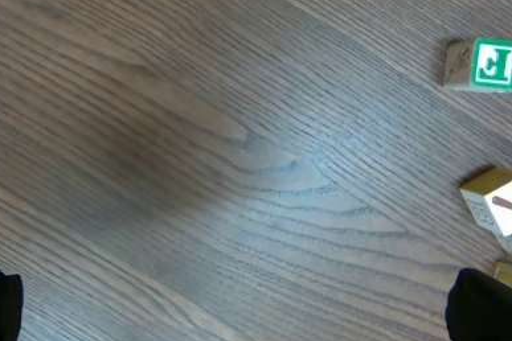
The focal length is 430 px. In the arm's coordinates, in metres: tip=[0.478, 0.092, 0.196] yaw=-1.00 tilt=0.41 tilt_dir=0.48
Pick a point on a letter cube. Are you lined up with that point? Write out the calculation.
Letter cube: pixel (500, 194)
Spot straight below the gripper: (205, 177)
Error right in the image ~ 0.187 m
Error up in the image ~ -0.006 m
Image right, in the arm's axes = (cos(yaw), sin(yaw)) = (cos(-1.00), sin(-1.00)) = (0.540, -0.841)
Image up, in the arm's axes = (-sin(yaw), cos(yaw)) = (0.841, 0.540)
Move = error right * image right + error up * image up = 0.187 * (0.540, -0.841) + (-0.006) * (0.841, 0.540) = (0.096, -0.161) m
Target = tip + move = (0.478, 0.092) + (0.096, -0.161) = (0.574, -0.069) m
Distance to move = sqrt(0.096**2 + (-0.161)**2) = 0.187 m
Lined up (within 0.02 m)? 0.187 >= 0.02, so no
